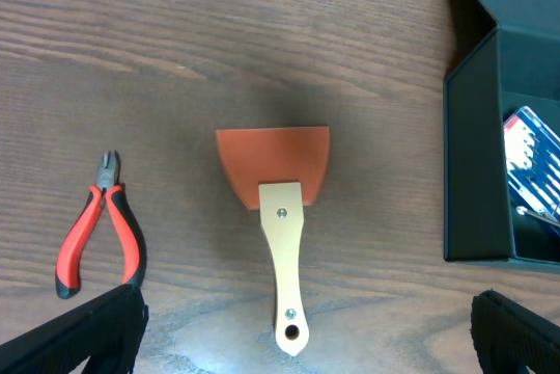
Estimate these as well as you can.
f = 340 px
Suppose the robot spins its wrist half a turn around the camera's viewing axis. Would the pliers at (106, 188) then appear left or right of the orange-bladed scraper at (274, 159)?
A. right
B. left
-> A. right
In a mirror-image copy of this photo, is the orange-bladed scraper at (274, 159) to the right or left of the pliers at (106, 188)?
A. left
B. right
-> A. left
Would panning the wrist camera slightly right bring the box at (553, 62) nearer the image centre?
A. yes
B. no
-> A. yes
